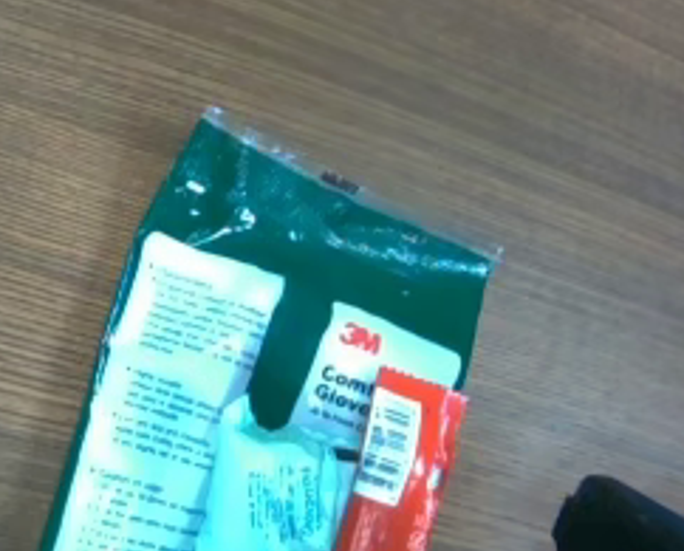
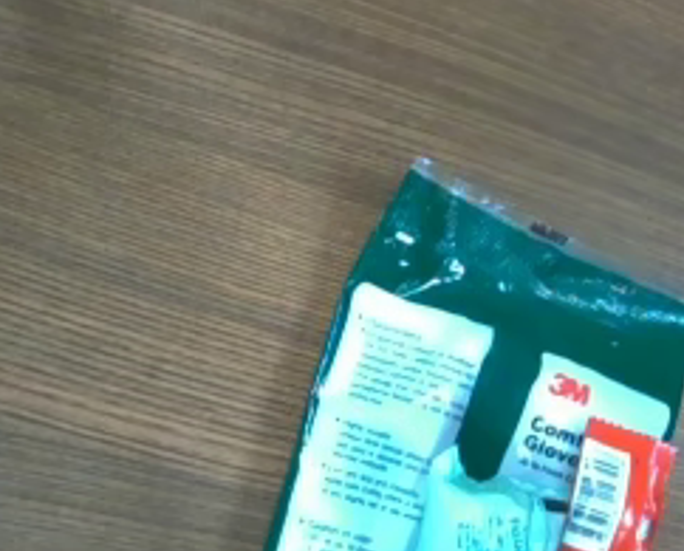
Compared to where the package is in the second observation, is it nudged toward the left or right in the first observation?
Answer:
Left.
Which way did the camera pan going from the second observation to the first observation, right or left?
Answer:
Right.
